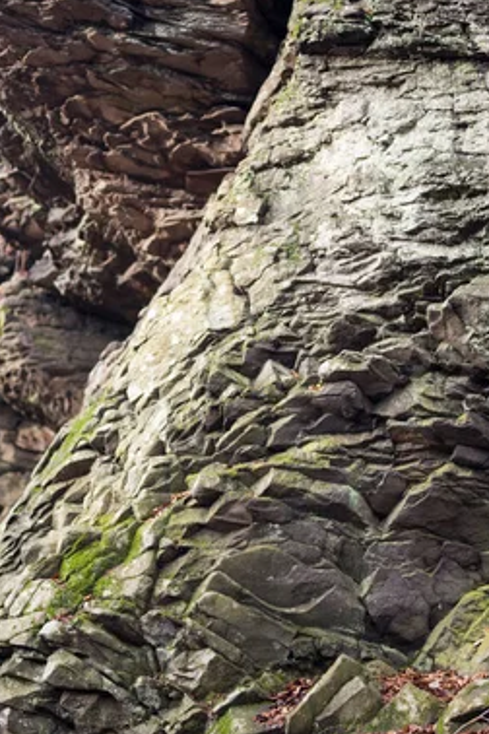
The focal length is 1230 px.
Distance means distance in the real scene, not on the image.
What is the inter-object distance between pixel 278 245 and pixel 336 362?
1.78 metres

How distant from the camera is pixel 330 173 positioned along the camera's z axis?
1329 cm

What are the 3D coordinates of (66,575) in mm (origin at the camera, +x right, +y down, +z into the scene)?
(-1707, 2003, 11849)

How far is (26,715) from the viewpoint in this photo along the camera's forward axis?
1085cm

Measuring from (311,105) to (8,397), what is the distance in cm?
715

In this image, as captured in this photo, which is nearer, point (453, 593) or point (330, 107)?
point (453, 593)

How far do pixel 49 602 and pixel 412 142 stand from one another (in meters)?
5.98

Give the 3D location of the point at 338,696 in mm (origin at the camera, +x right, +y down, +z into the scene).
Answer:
(753, 2641, 10060)

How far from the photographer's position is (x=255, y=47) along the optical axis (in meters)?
15.9

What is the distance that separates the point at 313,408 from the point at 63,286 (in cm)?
730

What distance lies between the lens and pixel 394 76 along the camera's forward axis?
44.0ft

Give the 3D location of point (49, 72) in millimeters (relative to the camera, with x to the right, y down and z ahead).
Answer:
(-2565, -3869, 15950)

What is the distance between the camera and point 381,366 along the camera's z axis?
11.9 meters

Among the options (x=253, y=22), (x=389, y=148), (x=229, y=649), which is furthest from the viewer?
(x=253, y=22)

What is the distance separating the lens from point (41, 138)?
666 inches

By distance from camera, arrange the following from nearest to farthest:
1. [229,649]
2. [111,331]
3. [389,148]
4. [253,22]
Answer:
[229,649] < [389,148] < [253,22] < [111,331]

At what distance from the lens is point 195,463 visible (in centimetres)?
1206

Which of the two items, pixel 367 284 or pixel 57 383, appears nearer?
pixel 367 284

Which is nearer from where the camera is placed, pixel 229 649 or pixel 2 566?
pixel 229 649

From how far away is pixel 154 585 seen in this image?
11.3m

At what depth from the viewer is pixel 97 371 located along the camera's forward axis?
15.7m

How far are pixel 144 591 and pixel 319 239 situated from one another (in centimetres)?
414

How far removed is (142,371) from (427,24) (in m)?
4.93
